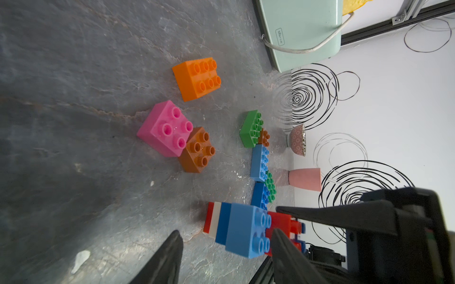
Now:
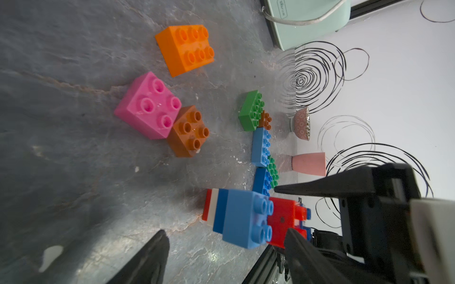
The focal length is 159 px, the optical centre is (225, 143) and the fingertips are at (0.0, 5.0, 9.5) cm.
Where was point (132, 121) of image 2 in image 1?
[152, 142]
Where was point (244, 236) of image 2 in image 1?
[245, 246]
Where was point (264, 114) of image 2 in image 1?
[263, 132]
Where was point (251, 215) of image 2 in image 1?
[252, 226]
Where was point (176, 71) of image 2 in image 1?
[188, 97]
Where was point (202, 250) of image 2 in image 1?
[204, 261]
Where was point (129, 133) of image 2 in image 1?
[147, 151]
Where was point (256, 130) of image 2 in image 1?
[255, 146]
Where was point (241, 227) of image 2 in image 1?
[242, 238]
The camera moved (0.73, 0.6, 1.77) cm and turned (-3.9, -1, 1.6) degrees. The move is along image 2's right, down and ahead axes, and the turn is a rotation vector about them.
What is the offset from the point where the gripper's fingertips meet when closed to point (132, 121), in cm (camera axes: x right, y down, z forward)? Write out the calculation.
Match in image 1: (152, 142)
Lens distortion: small
Corrected for the turn = (152, 142) rotated by (3.9, 1, -1.6) degrees = (155, 133)
Disparity in x = 155 − 132 = 23 px
Pixels from centre = 155 − 225 = -70 px
Depth = (focal length × move right − pixels from centre × move ahead) ÷ disparity = (159 × 0.73 − (-70) × 1.77) ÷ 23 = (116.07 − (-123.9)) ÷ 23 = 239.97 ÷ 23 = 10.4 cm
Right of the camera = (x − centre x) × depth ÷ focal length = (132 − 225) × 10.4 ÷ 159 = -6.1 cm
Down from the camera = (y − centre y) × depth ÷ focal length = (121 − 143) × 10.4 ÷ 159 = -1.4 cm
From the fingertips = (right, down, depth) − fingertips = (-6.1, -1.4, 10.4) − (0.0, 5.0, 9.5) = (-6.1, -6.4, 0.9) cm
Is that point where the fingertips would close? no
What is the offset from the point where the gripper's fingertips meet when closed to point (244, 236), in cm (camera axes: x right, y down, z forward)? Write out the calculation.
Match in image 1: (245, 246)
Lens distortion: small
Corrected for the turn = (245, 246) rotated by (3.9, 1, -1.6) degrees = (250, 231)
Disparity in x = 250 − 244 = 6 px, too small to triangulate
Depth by eye ≈ 10.1 cm
Right of the camera ≈ 1.2 cm
Down from the camera ≈ 5.5 cm
From the fingertips = (right, down, depth) − fingertips = (1.2, 5.5, 10.1) − (0.0, 5.0, 9.5) = (1.2, 0.5, 0.6) cm
Is that point where the fingertips would close? yes
